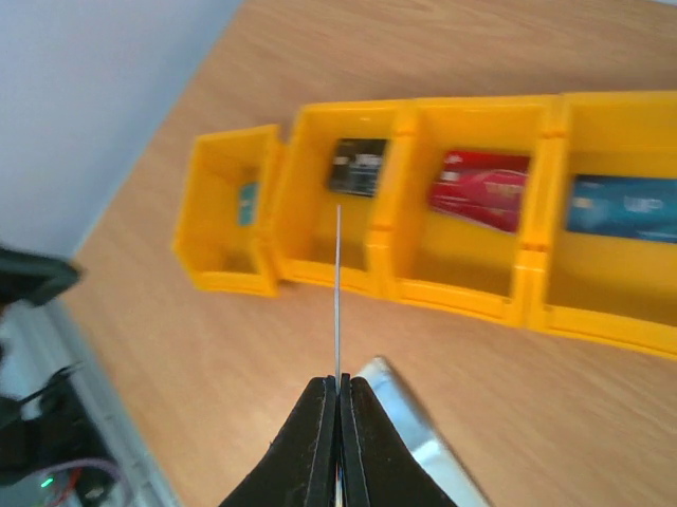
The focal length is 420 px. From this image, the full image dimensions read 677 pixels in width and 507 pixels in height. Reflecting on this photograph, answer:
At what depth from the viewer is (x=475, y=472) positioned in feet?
1.14

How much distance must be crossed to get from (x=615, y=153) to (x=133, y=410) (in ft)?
2.00

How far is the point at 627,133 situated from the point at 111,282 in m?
0.65

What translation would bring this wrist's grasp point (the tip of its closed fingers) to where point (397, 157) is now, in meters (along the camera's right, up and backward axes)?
(0.053, 0.114, -0.267)

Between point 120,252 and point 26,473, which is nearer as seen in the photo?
point 26,473

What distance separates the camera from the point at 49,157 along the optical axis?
635mm

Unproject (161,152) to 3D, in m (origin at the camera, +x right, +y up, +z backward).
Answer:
(-0.270, 0.152, -0.641)

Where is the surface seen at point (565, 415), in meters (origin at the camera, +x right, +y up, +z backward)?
(0.183, -0.132, -0.328)

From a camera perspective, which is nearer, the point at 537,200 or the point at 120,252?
the point at 537,200

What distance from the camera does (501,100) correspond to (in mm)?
334

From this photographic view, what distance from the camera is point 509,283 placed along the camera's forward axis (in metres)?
0.37

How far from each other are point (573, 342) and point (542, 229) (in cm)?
11.1

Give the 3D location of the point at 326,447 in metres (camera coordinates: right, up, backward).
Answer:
(-0.001, -0.032, -0.066)

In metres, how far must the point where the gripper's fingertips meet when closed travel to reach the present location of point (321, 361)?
0.35

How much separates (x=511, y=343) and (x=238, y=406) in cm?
29.9

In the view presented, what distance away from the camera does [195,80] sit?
2.118ft

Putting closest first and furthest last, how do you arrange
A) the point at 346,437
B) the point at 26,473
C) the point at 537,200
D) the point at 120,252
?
the point at 346,437, the point at 537,200, the point at 26,473, the point at 120,252

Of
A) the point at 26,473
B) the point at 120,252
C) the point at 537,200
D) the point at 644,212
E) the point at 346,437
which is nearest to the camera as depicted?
the point at 346,437

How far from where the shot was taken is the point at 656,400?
0.30m

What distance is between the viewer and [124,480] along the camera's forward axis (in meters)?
0.52

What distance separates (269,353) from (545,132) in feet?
1.14

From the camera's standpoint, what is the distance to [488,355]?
0.36 m

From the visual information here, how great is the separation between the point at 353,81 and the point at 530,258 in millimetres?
320

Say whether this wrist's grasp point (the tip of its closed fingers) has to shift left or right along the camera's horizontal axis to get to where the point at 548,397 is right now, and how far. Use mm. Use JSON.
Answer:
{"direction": "right", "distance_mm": 173}

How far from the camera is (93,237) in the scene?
0.67 m

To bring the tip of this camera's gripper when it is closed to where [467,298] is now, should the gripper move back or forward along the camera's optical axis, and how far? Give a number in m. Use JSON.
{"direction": "forward", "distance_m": 0.248}
